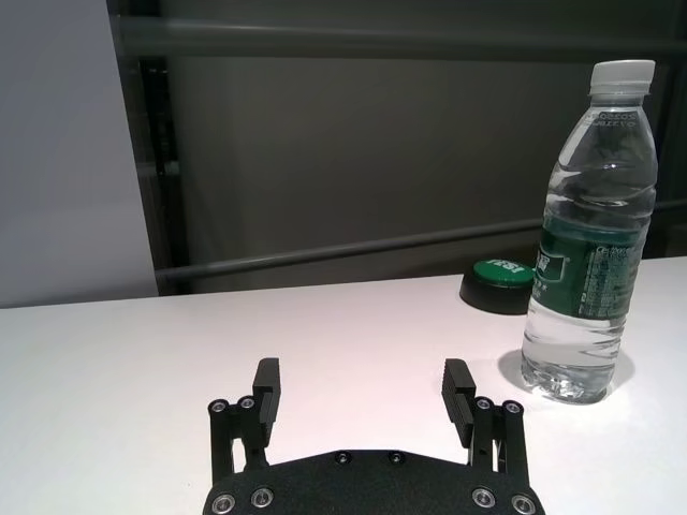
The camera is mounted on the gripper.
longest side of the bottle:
226 millimetres
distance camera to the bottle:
257 millimetres
